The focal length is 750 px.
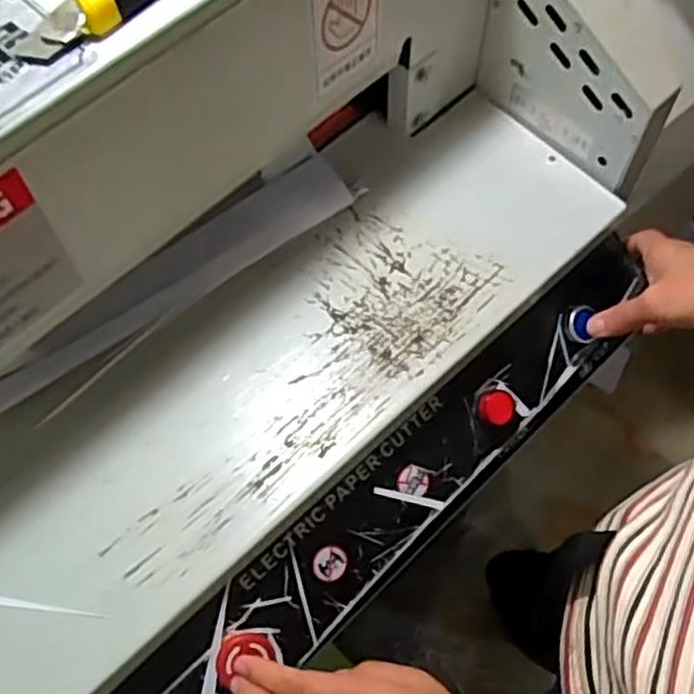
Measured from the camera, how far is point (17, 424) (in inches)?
19.48

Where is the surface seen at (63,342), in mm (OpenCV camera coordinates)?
(-188, 2, 518)

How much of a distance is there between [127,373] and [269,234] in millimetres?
145

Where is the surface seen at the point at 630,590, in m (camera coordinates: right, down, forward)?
(0.121, 0.104, 0.299)

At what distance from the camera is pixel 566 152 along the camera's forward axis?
23.74 inches

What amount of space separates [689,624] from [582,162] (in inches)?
17.06

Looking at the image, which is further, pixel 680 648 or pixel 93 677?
pixel 93 677

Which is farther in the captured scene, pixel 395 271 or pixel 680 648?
pixel 395 271

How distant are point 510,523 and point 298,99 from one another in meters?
1.025

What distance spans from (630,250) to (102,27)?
0.411 m

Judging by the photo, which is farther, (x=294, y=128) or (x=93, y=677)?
(x=294, y=128)

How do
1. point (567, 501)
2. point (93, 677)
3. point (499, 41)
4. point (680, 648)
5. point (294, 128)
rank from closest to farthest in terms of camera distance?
point (680, 648) → point (93, 677) → point (294, 128) → point (499, 41) → point (567, 501)

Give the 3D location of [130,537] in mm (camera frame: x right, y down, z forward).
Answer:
(-134, 120, 455)

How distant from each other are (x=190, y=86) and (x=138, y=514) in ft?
0.803

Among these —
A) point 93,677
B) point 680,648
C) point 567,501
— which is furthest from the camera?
point 567,501

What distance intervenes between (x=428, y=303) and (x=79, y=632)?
31.5 cm

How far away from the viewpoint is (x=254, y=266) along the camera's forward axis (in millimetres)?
556

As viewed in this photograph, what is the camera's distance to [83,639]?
42.8 cm

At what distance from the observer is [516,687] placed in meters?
1.250

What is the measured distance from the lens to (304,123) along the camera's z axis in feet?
1.685

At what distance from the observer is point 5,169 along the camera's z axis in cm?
36.9

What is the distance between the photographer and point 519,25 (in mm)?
575

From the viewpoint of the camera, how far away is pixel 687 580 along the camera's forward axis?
24.7 centimetres
